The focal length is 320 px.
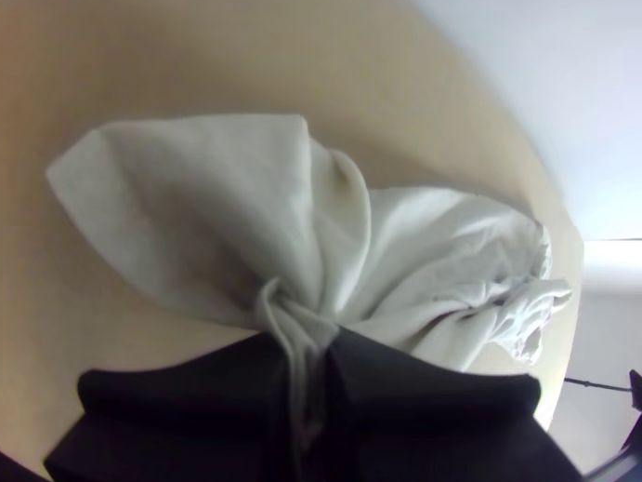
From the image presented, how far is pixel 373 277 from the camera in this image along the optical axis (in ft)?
0.761

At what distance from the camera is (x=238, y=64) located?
0.616 feet

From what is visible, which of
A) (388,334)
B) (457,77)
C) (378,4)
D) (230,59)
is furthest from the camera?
(457,77)

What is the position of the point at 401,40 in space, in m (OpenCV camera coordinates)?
(0.086, -0.208, 0.279)

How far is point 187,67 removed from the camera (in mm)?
169

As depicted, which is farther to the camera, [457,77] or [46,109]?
[457,77]

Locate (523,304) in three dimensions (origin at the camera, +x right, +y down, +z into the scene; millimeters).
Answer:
(241, 74, 321)

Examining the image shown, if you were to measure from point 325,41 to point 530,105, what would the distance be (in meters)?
0.483

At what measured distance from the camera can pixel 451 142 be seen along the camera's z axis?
0.310 m

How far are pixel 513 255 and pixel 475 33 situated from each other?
0.343m

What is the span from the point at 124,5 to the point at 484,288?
388 mm

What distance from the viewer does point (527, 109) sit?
495 mm

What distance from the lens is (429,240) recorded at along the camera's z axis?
0.261 meters

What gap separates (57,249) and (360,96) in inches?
9.56

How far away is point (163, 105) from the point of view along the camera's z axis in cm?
16.3

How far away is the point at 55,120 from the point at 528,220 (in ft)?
1.645

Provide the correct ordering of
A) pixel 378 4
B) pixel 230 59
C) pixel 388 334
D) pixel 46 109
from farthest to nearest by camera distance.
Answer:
pixel 378 4, pixel 388 334, pixel 230 59, pixel 46 109

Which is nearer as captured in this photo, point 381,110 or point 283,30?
point 283,30

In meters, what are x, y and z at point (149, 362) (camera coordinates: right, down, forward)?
(-0.098, 0.070, 0.156)

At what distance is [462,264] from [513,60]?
1.289ft

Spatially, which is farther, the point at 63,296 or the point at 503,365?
the point at 503,365

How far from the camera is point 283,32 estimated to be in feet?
0.678

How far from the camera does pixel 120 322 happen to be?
149mm
